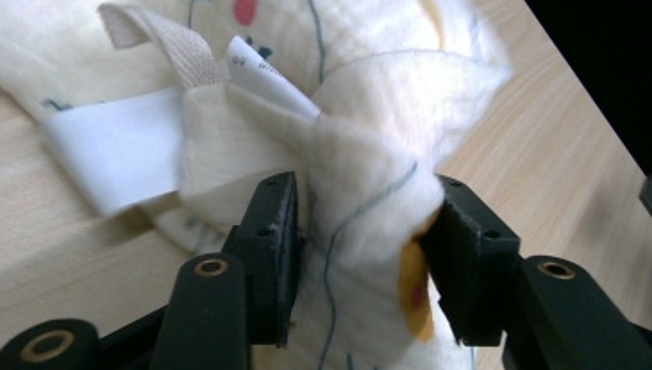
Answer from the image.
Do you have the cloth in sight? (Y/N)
Y

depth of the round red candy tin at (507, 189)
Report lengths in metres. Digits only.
not in view

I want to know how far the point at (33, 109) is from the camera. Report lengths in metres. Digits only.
0.110

